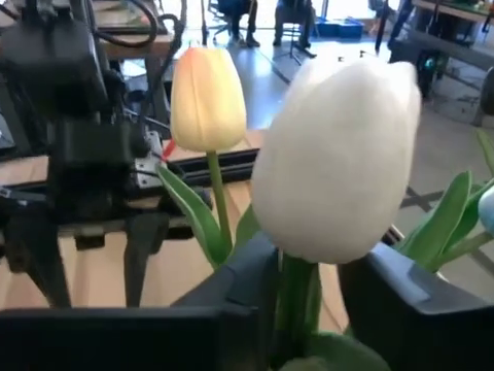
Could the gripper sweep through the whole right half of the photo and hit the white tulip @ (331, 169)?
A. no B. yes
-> B
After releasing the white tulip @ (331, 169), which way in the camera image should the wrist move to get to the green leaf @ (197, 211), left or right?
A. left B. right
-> A
